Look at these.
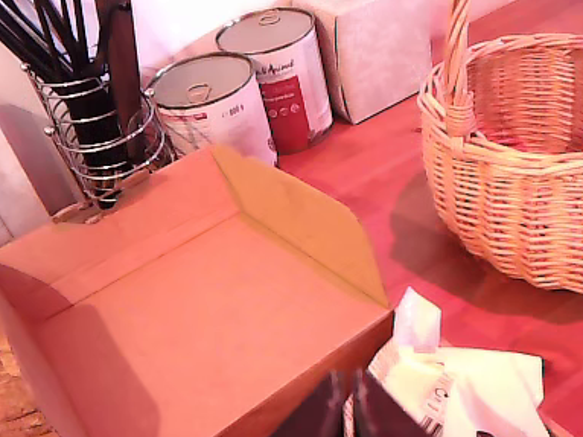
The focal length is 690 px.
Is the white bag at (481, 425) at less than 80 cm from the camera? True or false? True
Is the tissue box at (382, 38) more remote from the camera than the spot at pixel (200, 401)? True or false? True
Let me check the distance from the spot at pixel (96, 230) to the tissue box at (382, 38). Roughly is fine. Around 35 cm, point to point.
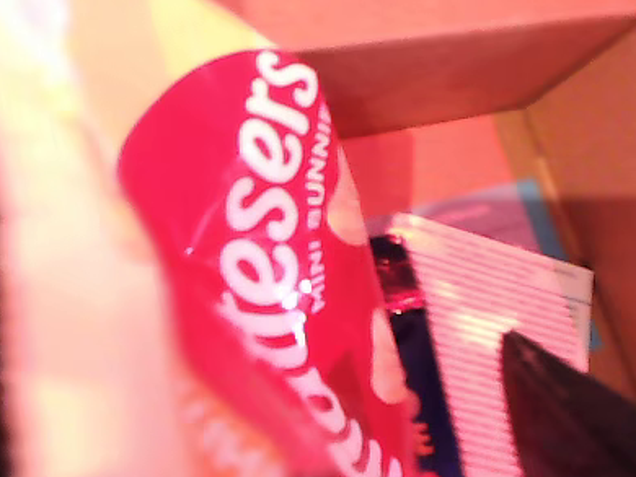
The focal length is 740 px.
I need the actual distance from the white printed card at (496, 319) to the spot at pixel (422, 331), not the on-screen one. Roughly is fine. Roughly 3 cm in a straight line.
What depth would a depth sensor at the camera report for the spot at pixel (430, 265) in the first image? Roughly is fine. 54 cm.
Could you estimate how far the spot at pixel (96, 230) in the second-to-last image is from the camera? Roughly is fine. 55 cm from the camera.
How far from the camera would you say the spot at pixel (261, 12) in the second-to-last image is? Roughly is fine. 72 cm, roughly.
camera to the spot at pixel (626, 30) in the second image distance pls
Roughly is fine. Estimated at 21 cm.
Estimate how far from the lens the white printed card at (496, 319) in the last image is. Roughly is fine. The white printed card at (496, 319) in the last image sits about 24 cm away.
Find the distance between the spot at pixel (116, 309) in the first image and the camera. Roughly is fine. Maybe 51 cm.
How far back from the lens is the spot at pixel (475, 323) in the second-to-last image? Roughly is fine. That's 49 cm.
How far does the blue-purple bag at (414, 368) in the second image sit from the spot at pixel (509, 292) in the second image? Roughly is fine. About 5 cm.
